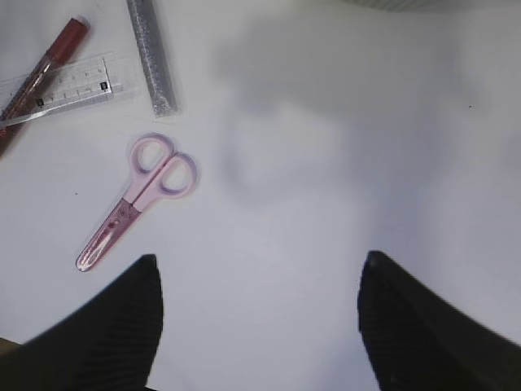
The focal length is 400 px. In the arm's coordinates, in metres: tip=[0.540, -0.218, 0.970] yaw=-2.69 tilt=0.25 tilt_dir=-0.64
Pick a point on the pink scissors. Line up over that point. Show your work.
Pink scissors: pixel (147, 189)
Where the gripper would land: (282, 167)
Offset right in the picture ≈ -0.100 m
Offset up in the picture ≈ -0.018 m
Picture right, in the arm's axes = (cos(yaw), sin(yaw)) = (cos(-2.69), sin(-2.69)) = (-0.900, -0.436)
Picture up, in the arm's axes = (-sin(yaw), cos(yaw)) = (0.436, -0.900)
Move = offset right × picture right + offset up × picture up = -0.100 × (-0.900, -0.436) + (-0.018) × (0.436, -0.900) = (0.082, 0.060) m
Goal = tip + move = (0.540, -0.218) + (0.082, 0.060) = (0.622, -0.158) m
Distance to move = √(0.082² + 0.060²) = 0.102 m
Lined up to begin with (within 0.02 m)? 0.102 ≥ 0.02, so no
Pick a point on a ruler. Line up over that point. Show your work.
Ruler: pixel (89, 81)
Where the gripper would land: (282, 167)
Offset right in the picture ≈ -0.137 m
Offset up in the picture ≈ 0.060 m
Picture right, in the arm's axes = (cos(yaw), sin(yaw)) = (cos(-2.69), sin(-2.69)) = (-0.900, -0.436)
Picture up, in the arm's axes = (-sin(yaw), cos(yaw)) = (0.436, -0.900)
Move = offset right × picture right + offset up × picture up = -0.137 × (-0.900, -0.436) + 0.060 × (0.436, -0.900) = (0.149, 0.006) m
Goal = tip + move = (0.540, -0.218) + (0.149, 0.006) = (0.689, -0.212) m
Distance to move = √(0.149² + 0.006²) = 0.149 m
Lined up to begin with (within 0.02 m)? 0.149 ≥ 0.02, so no
